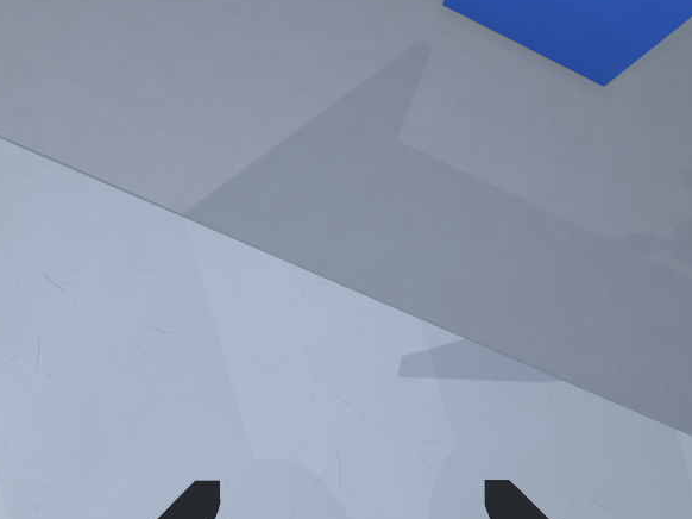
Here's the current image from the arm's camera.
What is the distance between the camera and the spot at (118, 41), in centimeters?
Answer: 101.9 cm
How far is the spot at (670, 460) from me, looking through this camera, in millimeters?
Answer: 260 mm
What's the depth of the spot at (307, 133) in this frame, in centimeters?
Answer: 106.4 cm
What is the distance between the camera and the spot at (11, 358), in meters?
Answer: 0.202 m
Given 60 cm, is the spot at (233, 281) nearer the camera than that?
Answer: yes
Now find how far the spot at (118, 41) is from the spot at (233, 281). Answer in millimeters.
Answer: 1083 mm
